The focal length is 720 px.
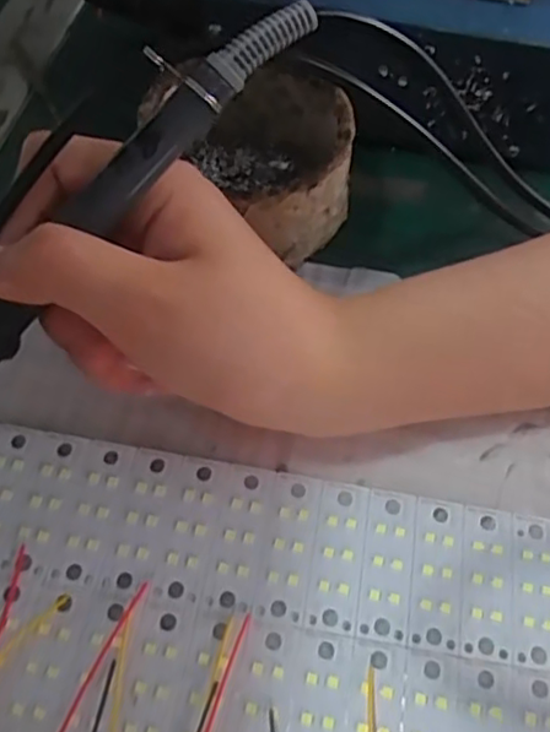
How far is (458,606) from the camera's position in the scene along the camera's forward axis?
234 mm

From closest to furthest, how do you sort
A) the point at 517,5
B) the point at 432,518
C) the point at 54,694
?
the point at 54,694
the point at 432,518
the point at 517,5

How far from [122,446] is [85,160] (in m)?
0.098

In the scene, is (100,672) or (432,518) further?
(432,518)

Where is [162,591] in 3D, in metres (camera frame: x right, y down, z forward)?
(-0.034, 0.068, 0.233)

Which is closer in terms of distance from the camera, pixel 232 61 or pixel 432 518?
pixel 232 61

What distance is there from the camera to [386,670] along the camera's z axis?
0.226m

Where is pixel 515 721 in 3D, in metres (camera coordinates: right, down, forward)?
(0.070, 0.102, 0.220)

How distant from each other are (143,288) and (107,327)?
15 mm

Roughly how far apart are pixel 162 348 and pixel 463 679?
0.438 ft

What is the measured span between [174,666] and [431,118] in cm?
23.3

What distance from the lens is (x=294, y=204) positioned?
26.0cm

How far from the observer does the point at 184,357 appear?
20.2cm

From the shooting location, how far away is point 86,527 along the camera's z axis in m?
0.241

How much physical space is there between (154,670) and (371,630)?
65 millimetres

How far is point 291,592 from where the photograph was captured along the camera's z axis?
0.234 m

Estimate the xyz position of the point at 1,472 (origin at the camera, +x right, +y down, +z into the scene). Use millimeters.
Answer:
(-89, 34, 248)

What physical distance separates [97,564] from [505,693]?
129mm

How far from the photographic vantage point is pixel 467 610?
0.233m

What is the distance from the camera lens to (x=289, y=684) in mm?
223

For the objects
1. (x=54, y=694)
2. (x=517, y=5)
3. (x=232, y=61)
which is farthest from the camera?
(x=517, y=5)

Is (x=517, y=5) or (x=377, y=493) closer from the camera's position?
(x=377, y=493)

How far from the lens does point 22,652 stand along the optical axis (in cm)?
22.4
